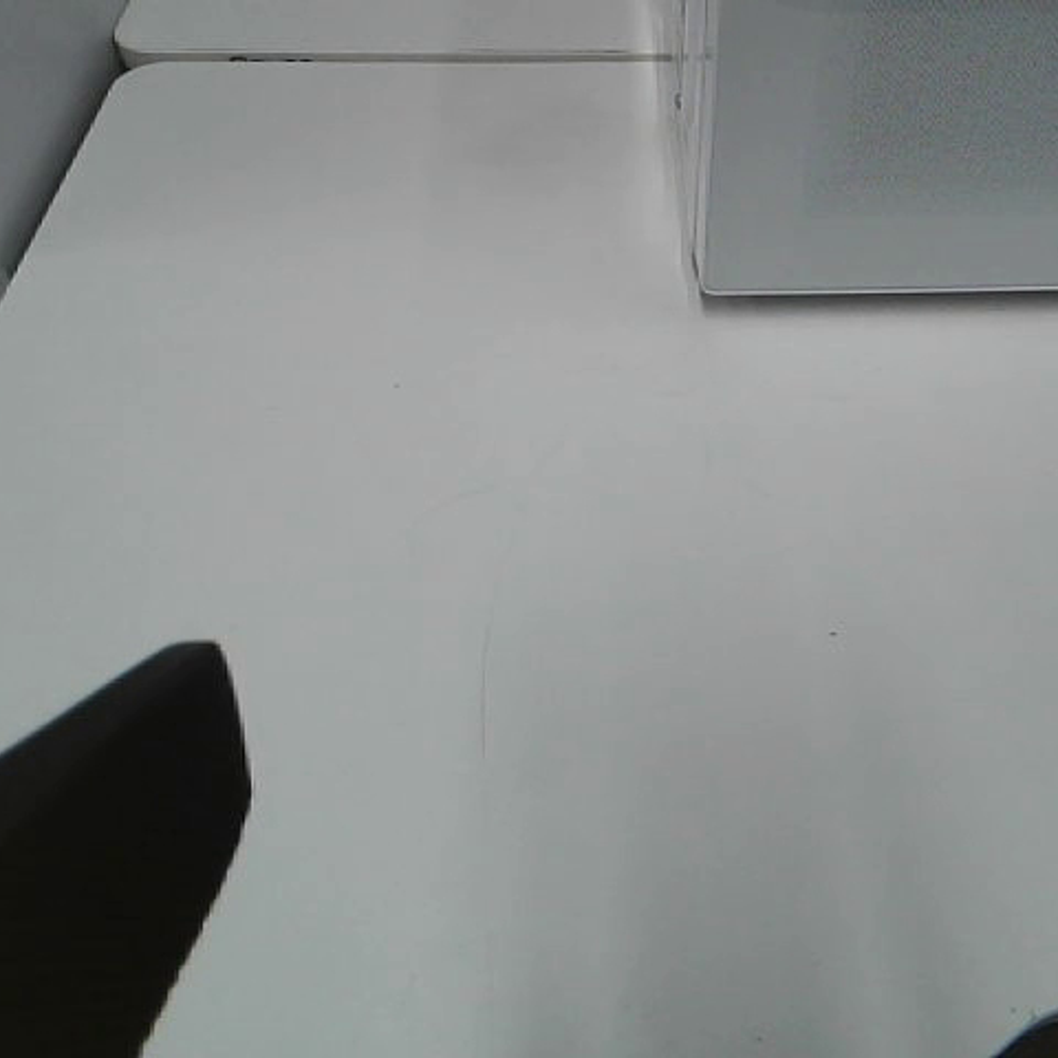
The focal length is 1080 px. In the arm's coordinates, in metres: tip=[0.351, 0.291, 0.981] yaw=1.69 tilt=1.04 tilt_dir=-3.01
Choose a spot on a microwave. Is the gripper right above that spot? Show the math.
Microwave: pixel (873, 144)
Spot straight below the gripper: below the picture
Error right in the picture ≈ 0.088 m
Error up in the picture ≈ 0.338 m
Picture right, in the arm's axes = (cos(yaw), sin(yaw)) = (cos(1.69), sin(1.69)) = (-0.119, 0.993)
Picture up, in the arm's axes = (-sin(yaw), cos(yaw)) = (-0.993, -0.119)
Move = error right × picture right + error up × picture up = 0.088 × (-0.119, 0.993) + 0.338 × (-0.993, -0.119) = (-0.346, 0.047) m
Target = tip + move = (0.351, 0.291) + (-0.346, 0.047) = (0.005, 0.338) m
Length of the move = √((-0.346)² + 0.047²) = 0.349 m
Lined up (within 0.02 m)? 0.349 ≥ 0.02, so no
